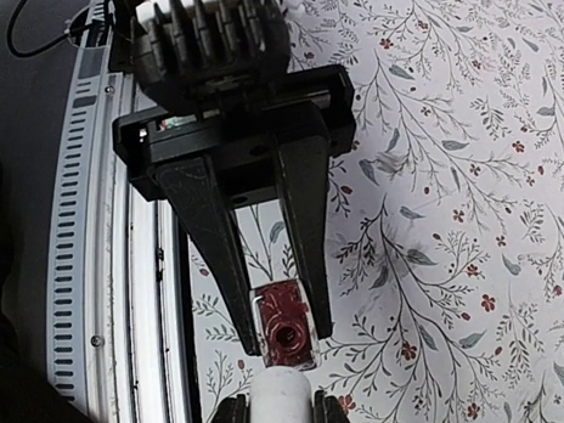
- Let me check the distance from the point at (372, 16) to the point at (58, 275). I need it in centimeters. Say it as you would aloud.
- forty-nine centimetres
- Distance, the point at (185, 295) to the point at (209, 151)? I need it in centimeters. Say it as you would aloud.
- twenty-three centimetres
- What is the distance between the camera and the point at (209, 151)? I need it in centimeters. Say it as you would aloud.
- fifteen centimetres
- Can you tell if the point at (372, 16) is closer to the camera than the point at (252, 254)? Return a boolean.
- false
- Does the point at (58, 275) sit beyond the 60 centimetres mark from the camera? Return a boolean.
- false
